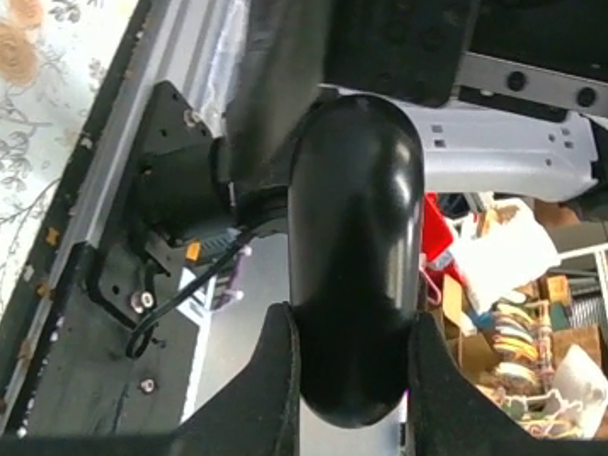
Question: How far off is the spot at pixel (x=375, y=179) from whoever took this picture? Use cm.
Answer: In camera coordinates, the spot at pixel (x=375, y=179) has a depth of 12.0 centimeters.

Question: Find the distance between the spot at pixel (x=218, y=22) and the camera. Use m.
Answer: The spot at pixel (x=218, y=22) appears at a camera distance of 0.691 meters.

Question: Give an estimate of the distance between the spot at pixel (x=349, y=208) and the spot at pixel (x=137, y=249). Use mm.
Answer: The vector from the spot at pixel (x=349, y=208) to the spot at pixel (x=137, y=249) has a length of 389 millimeters.

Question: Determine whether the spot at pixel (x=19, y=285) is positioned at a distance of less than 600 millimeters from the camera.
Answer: yes

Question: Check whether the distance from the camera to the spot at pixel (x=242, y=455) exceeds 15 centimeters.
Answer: no

